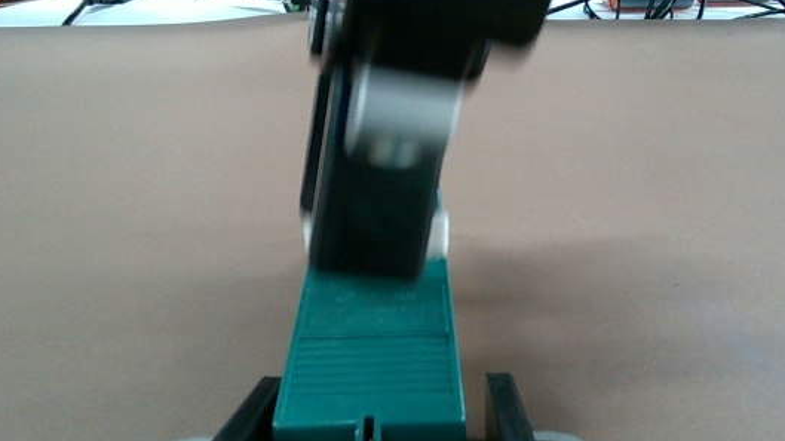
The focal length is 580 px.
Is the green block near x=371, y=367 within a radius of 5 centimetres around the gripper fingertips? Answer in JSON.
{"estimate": true}

